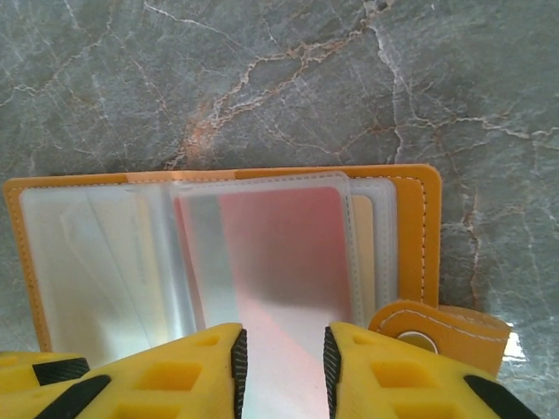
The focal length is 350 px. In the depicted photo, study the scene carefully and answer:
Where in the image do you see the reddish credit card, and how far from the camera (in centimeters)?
(281, 245), 10.1 centimeters

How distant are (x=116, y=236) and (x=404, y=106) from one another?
0.337 ft

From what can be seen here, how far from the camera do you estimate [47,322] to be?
0.474 feet

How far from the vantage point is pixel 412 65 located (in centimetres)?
8.8

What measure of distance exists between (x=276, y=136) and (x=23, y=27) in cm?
10.7

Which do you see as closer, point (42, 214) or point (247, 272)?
point (247, 272)

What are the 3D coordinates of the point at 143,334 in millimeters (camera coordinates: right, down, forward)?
(-50, 46, 129)

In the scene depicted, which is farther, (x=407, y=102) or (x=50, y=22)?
(x=50, y=22)

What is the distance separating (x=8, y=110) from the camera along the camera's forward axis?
0.461 feet

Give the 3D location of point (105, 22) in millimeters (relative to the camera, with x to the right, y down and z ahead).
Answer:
(-58, -63, 116)

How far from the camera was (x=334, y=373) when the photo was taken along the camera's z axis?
0.259ft

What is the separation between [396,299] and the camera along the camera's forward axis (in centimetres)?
9.6

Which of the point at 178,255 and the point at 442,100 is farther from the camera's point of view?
the point at 178,255

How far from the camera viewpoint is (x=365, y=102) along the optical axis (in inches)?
3.68

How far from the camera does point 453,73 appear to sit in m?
0.085

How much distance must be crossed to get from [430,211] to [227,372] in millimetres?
62

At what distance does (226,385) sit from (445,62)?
0.294 feet

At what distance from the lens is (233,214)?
102 mm
